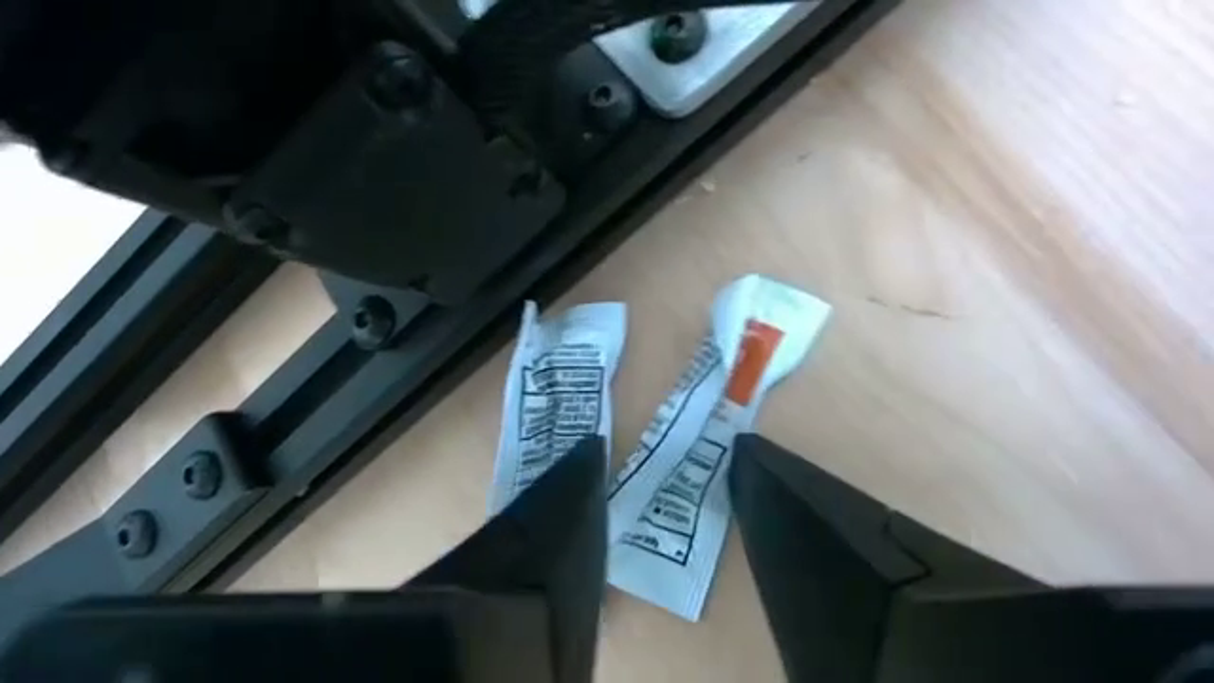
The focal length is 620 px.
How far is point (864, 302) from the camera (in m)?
0.104
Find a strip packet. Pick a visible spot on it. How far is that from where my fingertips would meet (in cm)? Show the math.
Where the fingertips would meet: pixel (669, 455), depth ≈ 11.0 cm
Strip packet: pixel (668, 498), depth ≈ 10.7 cm
Ahead = object depth - fingertip depth = 10.7 - 11.0 = -0.3 cm
Right of the fingertips ≈ 0.0 cm
Down from the fingertips ≈ 0.7 cm
Straight-line distance = √(ahead² + right² + down²) = √((-0.3)² + 0.0² + 0.7²) = 0.8 cm
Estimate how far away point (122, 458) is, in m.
0.149
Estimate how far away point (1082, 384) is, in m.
0.095
